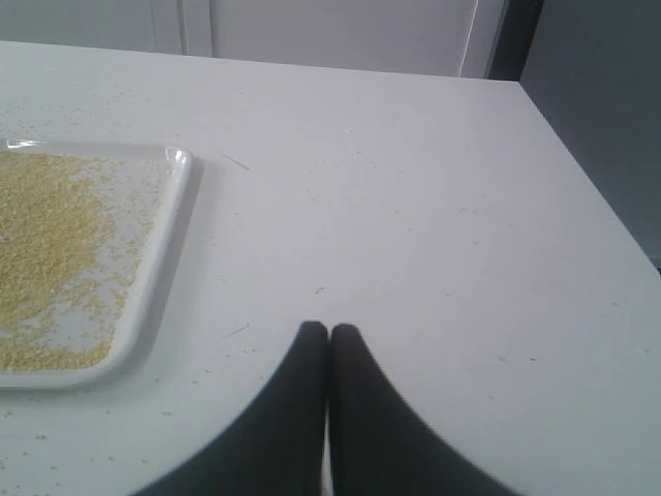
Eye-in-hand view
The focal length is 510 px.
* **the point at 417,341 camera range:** 310 mm
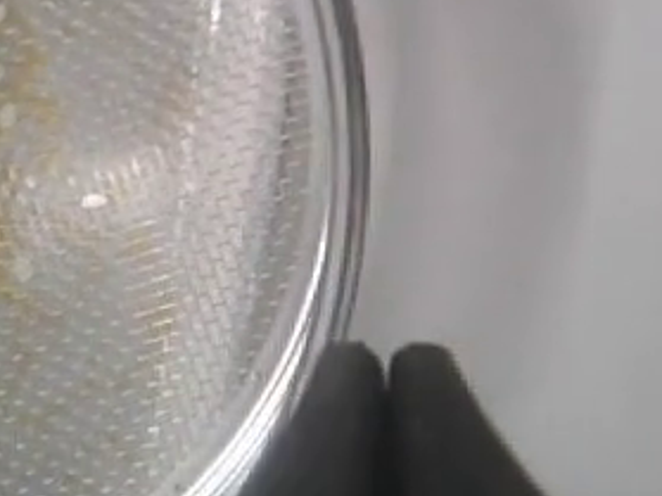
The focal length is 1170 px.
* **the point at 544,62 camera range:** 219 mm
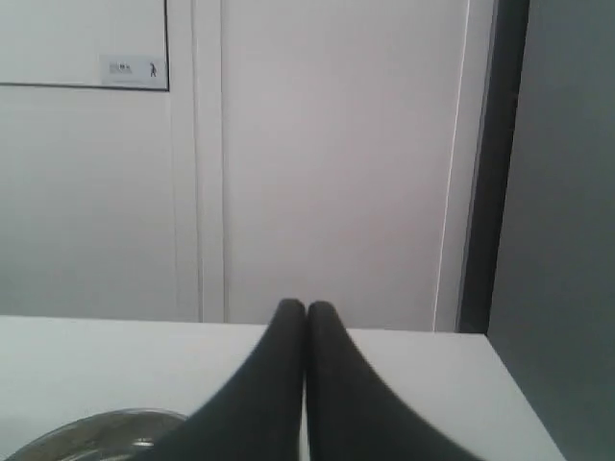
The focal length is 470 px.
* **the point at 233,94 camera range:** 1078 mm
